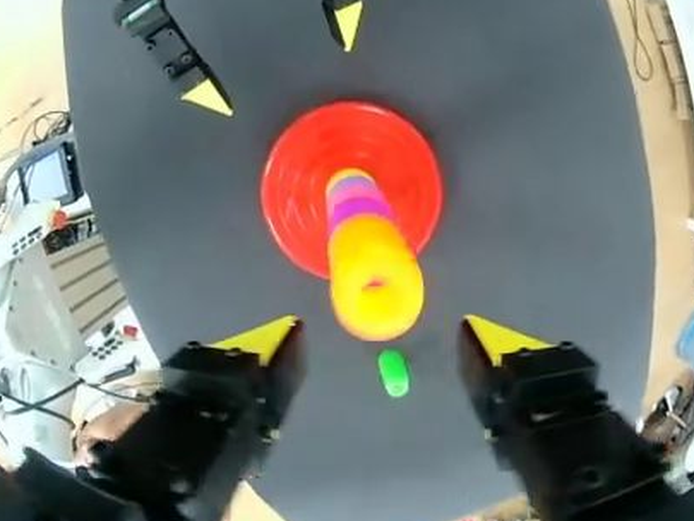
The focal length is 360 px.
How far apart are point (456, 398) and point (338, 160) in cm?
32.3

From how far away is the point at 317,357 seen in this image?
0.406m

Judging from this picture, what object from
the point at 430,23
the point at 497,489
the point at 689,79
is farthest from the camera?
the point at 689,79

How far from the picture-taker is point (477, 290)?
0.379m

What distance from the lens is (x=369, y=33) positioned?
0.298 m

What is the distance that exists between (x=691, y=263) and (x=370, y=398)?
5.589ft

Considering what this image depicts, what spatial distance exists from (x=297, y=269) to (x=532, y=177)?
0.868 feet

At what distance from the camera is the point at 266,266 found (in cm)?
37.2

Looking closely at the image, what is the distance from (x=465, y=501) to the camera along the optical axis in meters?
0.502

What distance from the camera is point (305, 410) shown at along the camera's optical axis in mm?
432

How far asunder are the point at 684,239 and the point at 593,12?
4.817 feet

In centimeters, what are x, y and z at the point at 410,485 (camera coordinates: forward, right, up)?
(48.2, 8.3, -35.9)

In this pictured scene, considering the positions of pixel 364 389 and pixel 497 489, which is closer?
pixel 364 389

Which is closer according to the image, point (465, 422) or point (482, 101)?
point (482, 101)

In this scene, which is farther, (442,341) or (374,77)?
(442,341)

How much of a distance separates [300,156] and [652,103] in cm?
141.6

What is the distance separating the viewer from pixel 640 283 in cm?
37.9

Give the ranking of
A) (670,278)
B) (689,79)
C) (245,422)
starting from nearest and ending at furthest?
(245,422) → (689,79) → (670,278)

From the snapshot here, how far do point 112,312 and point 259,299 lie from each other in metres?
0.422

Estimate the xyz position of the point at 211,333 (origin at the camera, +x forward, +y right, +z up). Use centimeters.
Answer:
(39.9, -15.8, -8.9)

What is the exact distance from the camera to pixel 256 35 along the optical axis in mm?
299

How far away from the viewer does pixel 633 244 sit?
1.186 feet

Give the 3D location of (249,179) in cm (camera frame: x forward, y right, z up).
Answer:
(34.5, -9.8, 7.7)
